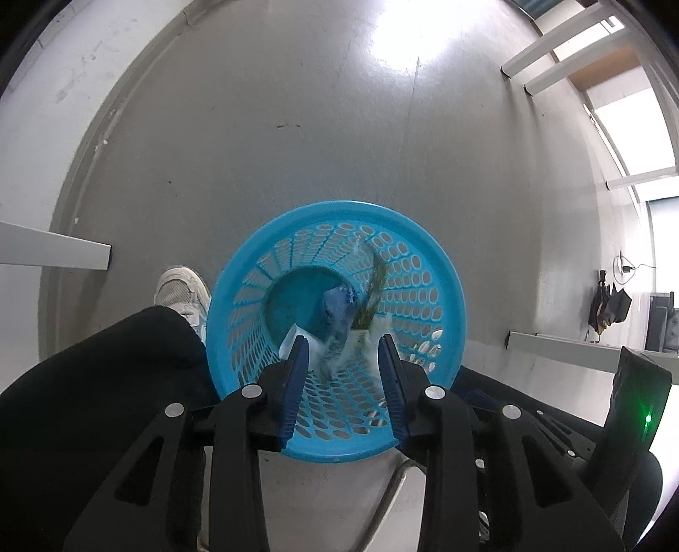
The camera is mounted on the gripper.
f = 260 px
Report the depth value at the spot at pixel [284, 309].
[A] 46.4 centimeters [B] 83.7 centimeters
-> A
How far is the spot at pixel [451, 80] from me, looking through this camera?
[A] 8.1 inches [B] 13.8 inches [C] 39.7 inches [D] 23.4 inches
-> D
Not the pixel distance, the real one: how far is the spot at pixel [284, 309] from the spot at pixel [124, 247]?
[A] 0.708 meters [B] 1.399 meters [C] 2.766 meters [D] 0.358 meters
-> D
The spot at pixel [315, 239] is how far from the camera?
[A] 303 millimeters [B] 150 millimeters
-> A
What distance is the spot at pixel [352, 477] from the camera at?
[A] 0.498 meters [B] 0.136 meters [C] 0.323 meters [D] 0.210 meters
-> A
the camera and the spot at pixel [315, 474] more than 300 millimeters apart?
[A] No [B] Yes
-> B
